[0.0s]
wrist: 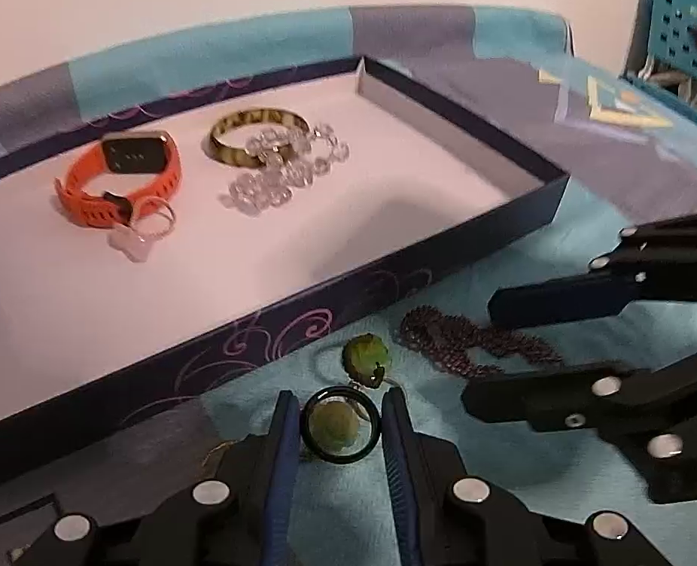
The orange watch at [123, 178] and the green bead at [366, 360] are 7 in apart.
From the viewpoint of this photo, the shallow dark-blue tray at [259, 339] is 6 in away.
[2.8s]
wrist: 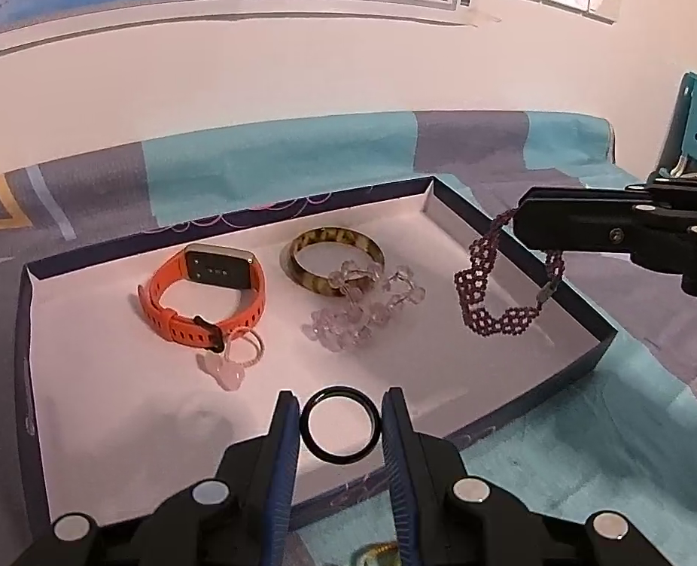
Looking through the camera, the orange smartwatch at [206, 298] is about 10 in away.
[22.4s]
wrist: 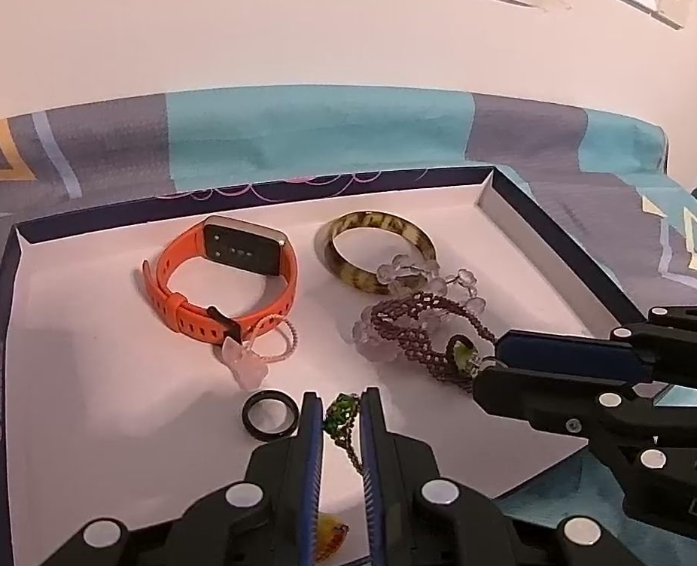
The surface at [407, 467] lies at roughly 3 in from the camera.
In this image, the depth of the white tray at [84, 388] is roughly 6 in.
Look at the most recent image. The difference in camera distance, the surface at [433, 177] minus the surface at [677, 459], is 8 in.
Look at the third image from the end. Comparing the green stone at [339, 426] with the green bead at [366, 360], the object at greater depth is the green bead.
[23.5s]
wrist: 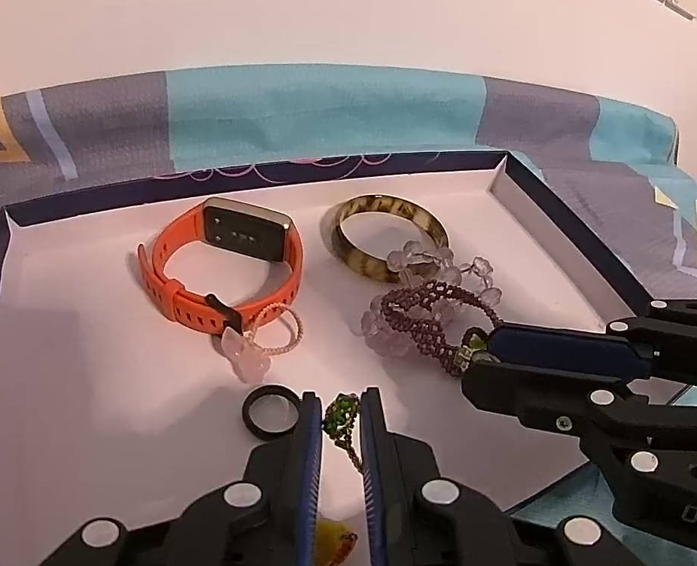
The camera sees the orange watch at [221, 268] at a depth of 8 in.
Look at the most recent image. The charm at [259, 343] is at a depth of 7 in.
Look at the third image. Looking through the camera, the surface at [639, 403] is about 4 in away.
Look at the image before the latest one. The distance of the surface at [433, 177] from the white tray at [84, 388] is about 9 in.
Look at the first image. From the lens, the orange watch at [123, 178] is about 9 in away.
